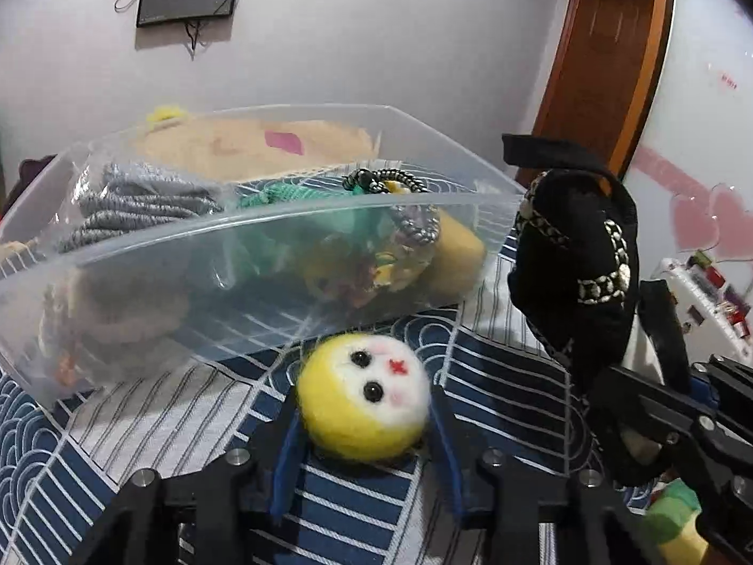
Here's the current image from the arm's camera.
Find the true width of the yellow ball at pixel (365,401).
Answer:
The span of the yellow ball at pixel (365,401) from edge to edge is 44 millimetres.
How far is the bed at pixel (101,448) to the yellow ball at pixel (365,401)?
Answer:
The 3D distance between the bed at pixel (101,448) and the yellow ball at pixel (365,401) comes to 117 millimetres.
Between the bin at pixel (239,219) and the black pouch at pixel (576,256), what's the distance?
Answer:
Going straight from the bin at pixel (239,219) to the black pouch at pixel (576,256) covers 101 millimetres.
